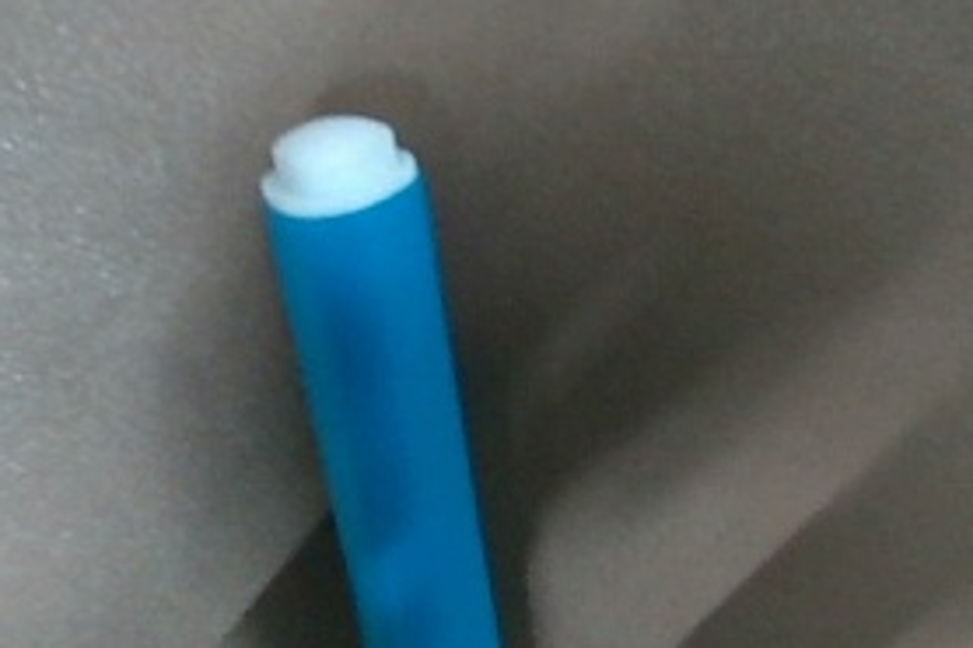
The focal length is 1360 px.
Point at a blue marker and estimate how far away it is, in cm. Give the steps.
Position in the image: (397, 562)
Endpoints: (359, 620), (496, 593)
Span in pixels = sqrt((496 - 359)^2 + (620 - 593)^2) = 140 px
Real span ≈ 1.5 cm
Depth = focal length * real span / span in pixels = 1360 * 1.5 / 140 = 14.6 cm
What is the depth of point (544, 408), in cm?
14.8
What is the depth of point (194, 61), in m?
0.134
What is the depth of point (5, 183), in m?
0.142
